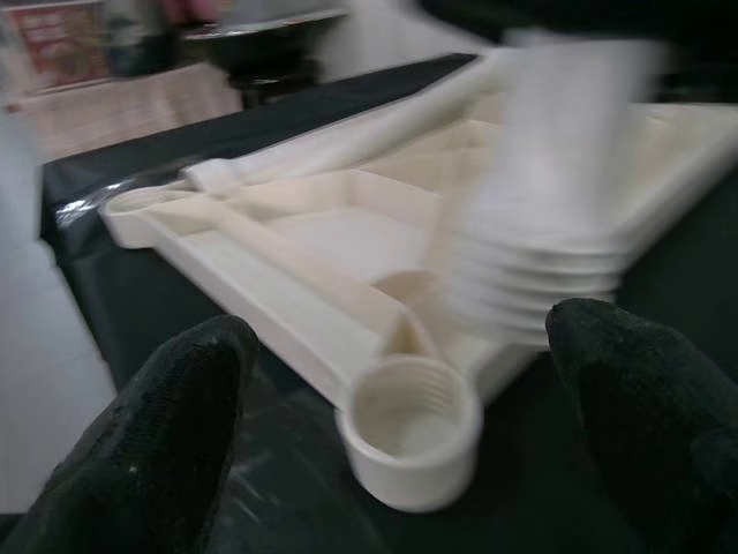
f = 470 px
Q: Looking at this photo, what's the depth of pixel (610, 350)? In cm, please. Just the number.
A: 7.7
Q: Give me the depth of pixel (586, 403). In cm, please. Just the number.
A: 8.5
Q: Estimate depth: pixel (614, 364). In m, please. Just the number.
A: 0.075
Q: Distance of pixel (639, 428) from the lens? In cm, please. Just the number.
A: 7.1
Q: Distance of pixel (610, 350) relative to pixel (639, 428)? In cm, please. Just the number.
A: 1.3
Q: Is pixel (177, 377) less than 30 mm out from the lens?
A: No
